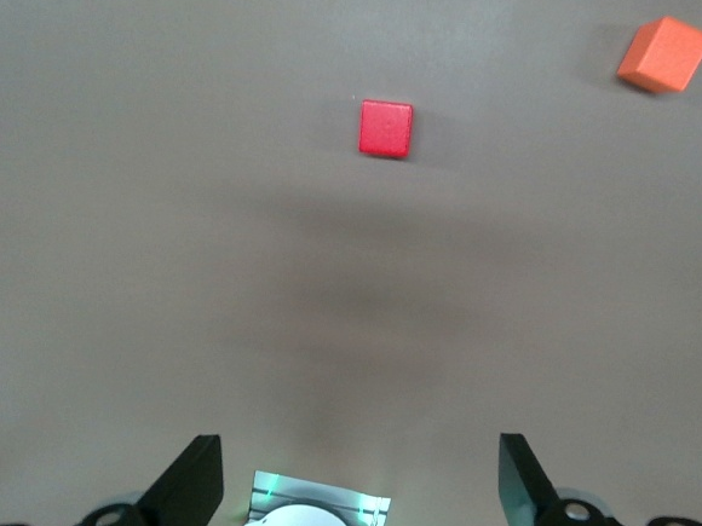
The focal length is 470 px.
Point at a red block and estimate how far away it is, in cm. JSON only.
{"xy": [387, 128], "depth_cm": 45.4}
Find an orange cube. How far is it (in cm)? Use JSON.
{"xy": [663, 56], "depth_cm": 42.1}
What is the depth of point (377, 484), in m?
0.66
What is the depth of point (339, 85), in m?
0.49
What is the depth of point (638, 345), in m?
0.56
